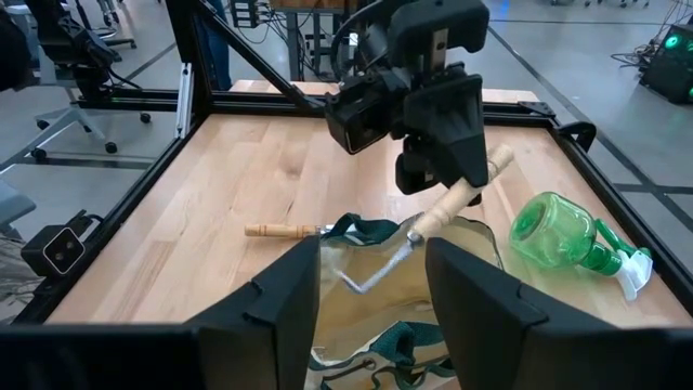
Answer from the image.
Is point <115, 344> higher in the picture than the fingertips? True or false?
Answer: False.
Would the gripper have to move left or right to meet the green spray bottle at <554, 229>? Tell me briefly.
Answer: Pretty sure it's right.
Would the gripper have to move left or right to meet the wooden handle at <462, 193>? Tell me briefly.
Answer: Pretty sure it's right.
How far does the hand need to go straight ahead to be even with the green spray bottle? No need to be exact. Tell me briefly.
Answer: About 0.27 m along the axis.
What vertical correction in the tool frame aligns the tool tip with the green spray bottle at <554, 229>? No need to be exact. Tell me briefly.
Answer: Move the gripper 0.12 m down.
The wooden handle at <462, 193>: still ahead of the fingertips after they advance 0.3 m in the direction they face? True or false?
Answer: false
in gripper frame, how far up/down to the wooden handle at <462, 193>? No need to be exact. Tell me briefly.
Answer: Go 0.03 m down.
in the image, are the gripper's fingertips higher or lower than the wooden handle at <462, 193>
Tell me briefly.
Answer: The gripper's fingertips are lower in the image.
